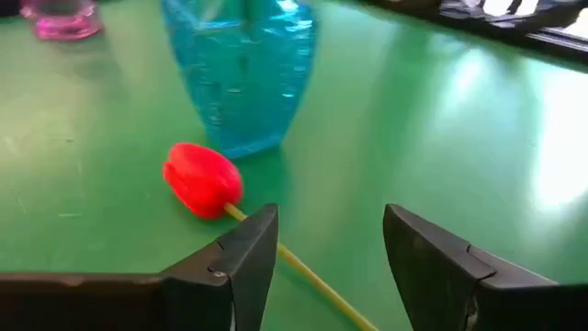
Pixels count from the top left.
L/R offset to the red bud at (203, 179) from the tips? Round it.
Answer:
The horizontal offset in the image from the tool tip to the red bud at (203, 179) is 6 cm left.
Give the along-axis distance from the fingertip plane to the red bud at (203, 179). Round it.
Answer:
The along-axis distance from the fingertips to the red bud at (203, 179) works out to 6 cm.
